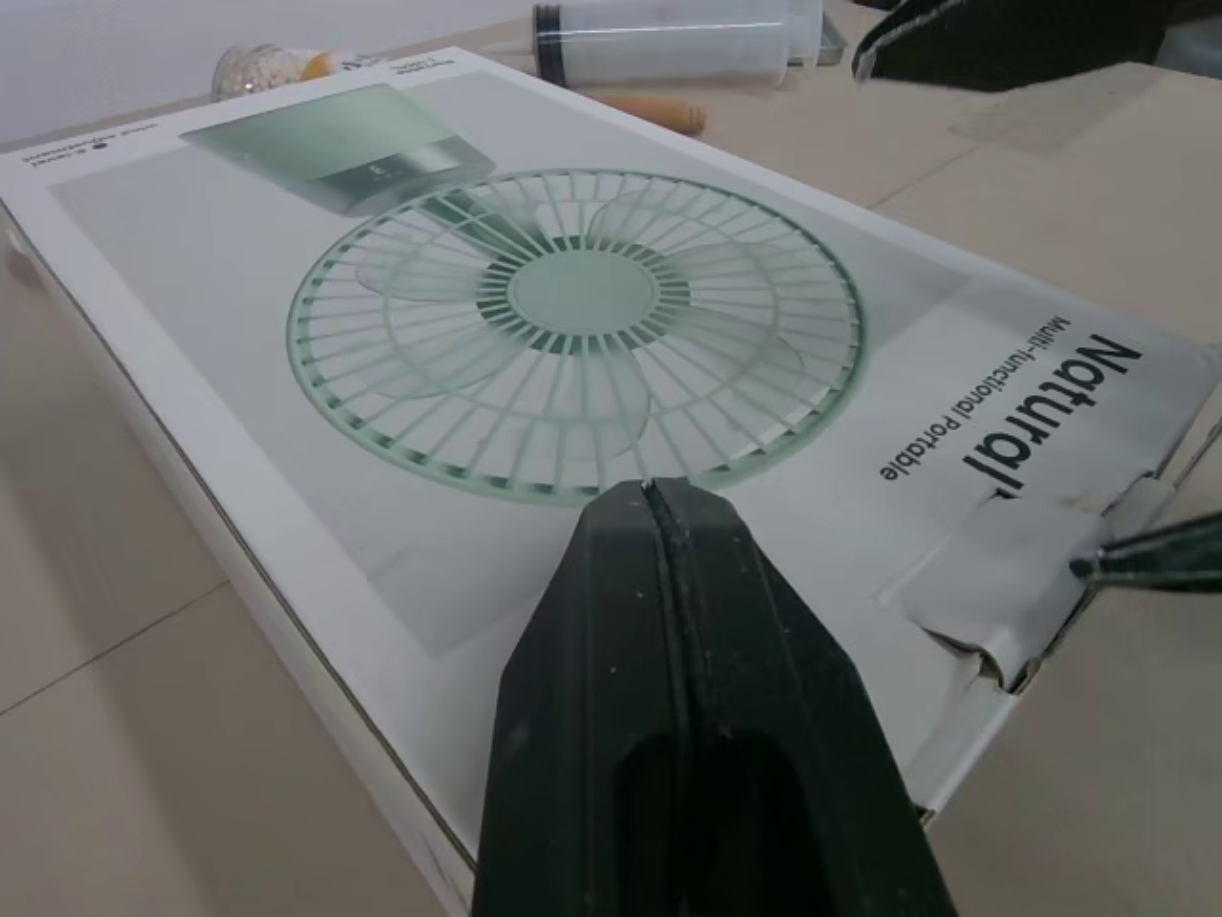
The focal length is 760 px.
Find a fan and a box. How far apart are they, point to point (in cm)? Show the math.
Fan: pixel (531, 335), depth ≈ 13.9 cm
Box: pixel (401, 306), depth ≈ 14.4 cm
Difference in the image plane ≈ 2.6 cm
Depth difference = 14.4 − 13.9 = 0.5 cm
Straight-line distance = √(difference in the image plane² + depth difference²) = √(2.6² + 0.5²) = 2.6 cm
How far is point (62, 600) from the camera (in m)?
0.194
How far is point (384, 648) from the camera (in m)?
0.093
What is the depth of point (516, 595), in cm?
10.1
